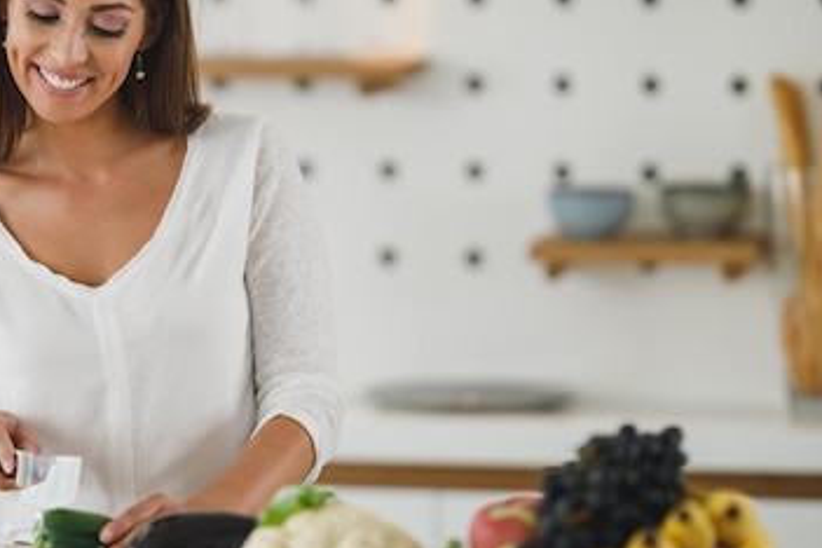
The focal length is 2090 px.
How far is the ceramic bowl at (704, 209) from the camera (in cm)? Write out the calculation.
Edge pixels: (662, 206), (745, 206)
True size ≈ 15.3 cm
Size in pixels = 745 − 662 = 83 px
Depth = focal length × true size ÷ size in pixels = 2090 × 15.3 ÷ 83 = 385.3 cm
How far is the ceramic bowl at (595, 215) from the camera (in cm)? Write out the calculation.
Edge pixels: (548, 202), (632, 207)
True size ≈ 15.5 cm
Size in pixels = √((632 − 548)² + (207 − 202)²) = 84 px
Depth = focal length × true size ÷ size in pixels = 2090 × 15.5 ÷ 84 = 385.7 cm
